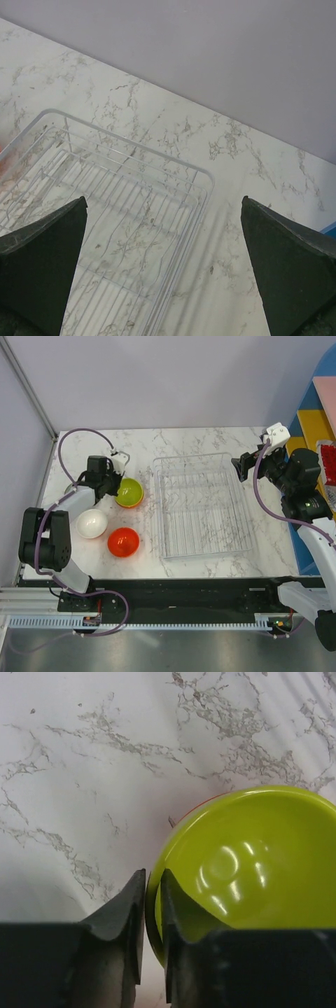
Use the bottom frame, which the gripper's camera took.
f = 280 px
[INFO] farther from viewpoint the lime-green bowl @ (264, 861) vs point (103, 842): point (103, 842)
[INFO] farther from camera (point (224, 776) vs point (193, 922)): point (224, 776)
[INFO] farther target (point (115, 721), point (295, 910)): point (115, 721)
